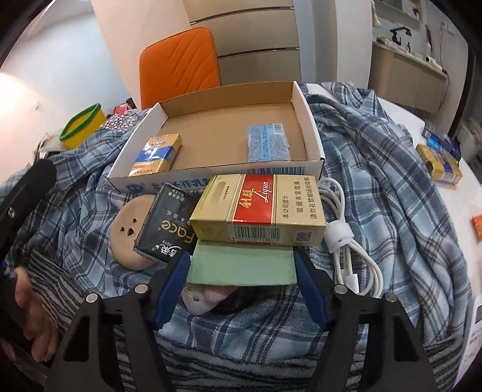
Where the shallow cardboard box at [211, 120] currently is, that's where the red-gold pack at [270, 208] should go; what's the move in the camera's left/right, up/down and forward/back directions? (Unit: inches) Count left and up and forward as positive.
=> (2.6, 5.3, 6.0)
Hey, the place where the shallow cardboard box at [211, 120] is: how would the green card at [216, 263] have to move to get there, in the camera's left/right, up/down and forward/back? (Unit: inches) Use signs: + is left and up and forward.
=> (1.2, 6.7, 6.0)
